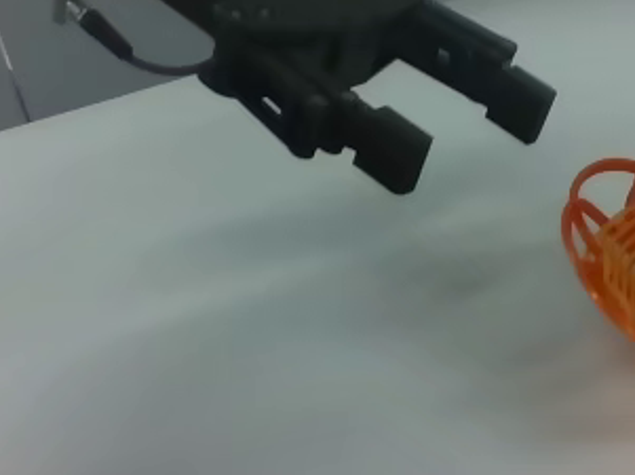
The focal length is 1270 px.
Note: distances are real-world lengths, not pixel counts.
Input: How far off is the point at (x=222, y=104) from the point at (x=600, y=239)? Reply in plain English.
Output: The vector from the point at (x=600, y=239) to the point at (x=222, y=104) has a length of 39.7 cm.
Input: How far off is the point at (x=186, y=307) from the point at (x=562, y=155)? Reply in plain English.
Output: The vector from the point at (x=562, y=155) to the point at (x=186, y=307) has a length of 17.2 cm.
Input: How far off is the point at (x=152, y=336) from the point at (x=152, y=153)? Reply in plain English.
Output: The vector from the point at (x=152, y=153) to the point at (x=152, y=336) has a length of 22.1 cm.
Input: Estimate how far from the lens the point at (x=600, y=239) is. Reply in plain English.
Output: The range from the camera to the point at (x=600, y=239) is 37.0 cm.
